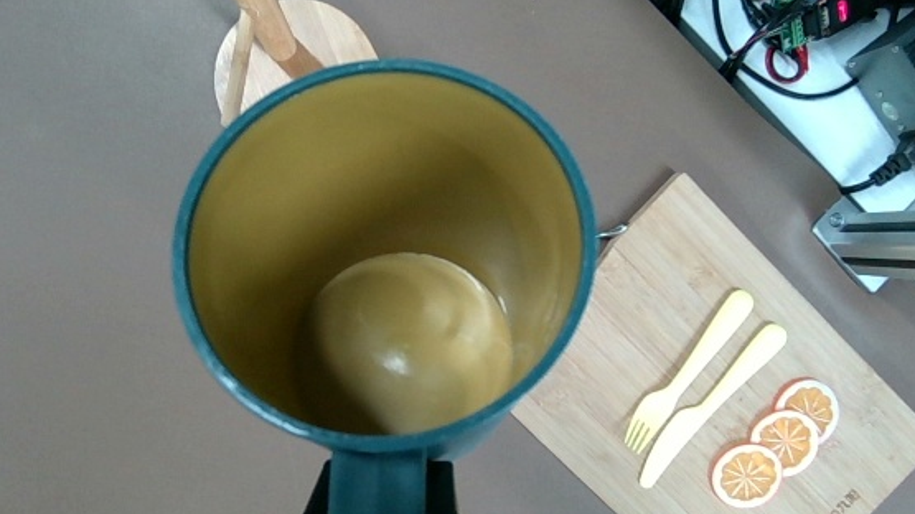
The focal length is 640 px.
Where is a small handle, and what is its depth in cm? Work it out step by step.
Position in the image: (736, 310)
Endpoints: (675, 392), (747, 292)
Apparent span = √((747 - 675)² + (392 - 292)²) = 123 px
Real span ≈ 10.1 cm
Distance = focal length · real span / apparent span = 640 · 10.1 / 123 = 52.6 cm
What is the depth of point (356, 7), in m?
0.51
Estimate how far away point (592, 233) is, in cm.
11.8
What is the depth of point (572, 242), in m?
0.13
